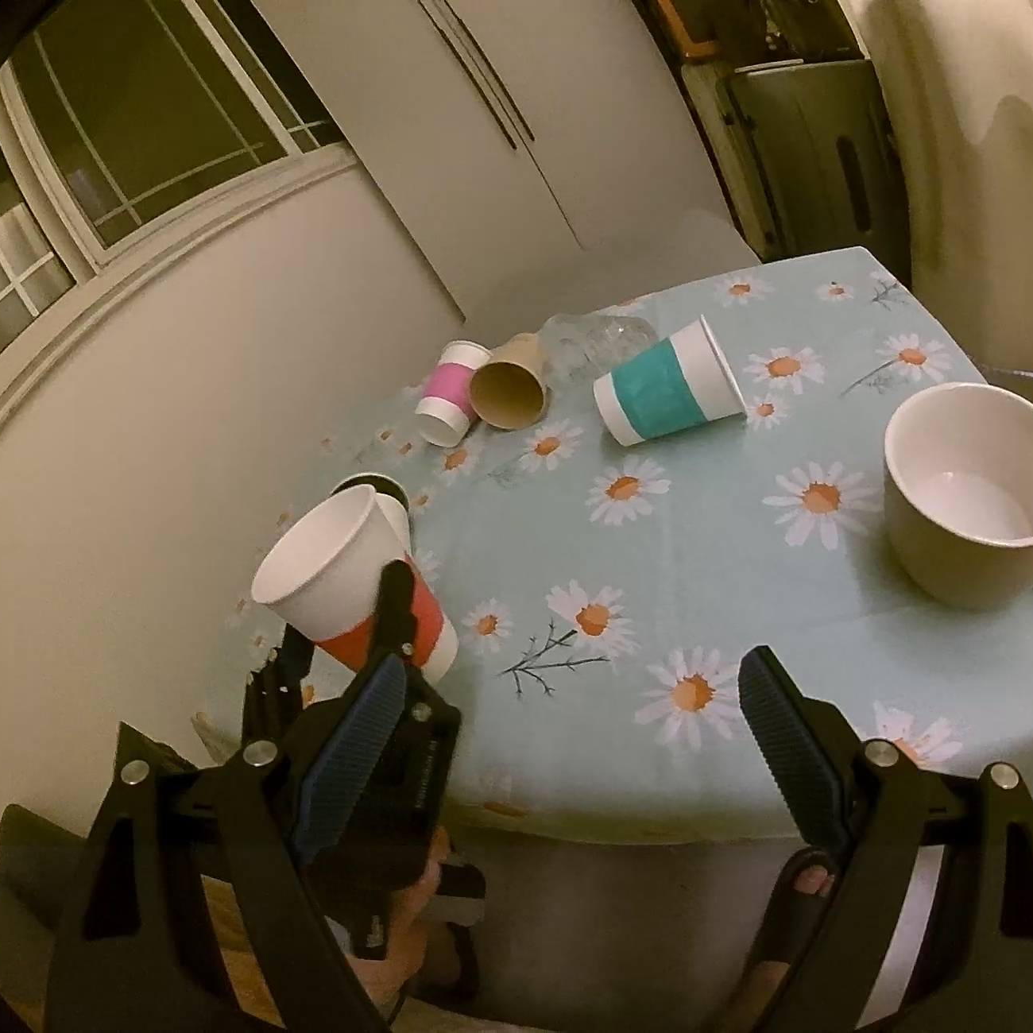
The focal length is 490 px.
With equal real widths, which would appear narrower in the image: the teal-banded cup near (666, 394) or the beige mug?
the teal-banded cup

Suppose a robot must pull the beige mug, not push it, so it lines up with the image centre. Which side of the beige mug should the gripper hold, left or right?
left

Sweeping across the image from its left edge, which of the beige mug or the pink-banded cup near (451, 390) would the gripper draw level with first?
the pink-banded cup

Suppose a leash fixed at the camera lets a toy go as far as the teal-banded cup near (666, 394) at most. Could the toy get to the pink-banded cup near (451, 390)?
no

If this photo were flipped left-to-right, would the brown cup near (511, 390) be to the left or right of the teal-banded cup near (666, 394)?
right

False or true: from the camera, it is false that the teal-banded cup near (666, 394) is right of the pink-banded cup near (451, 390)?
false

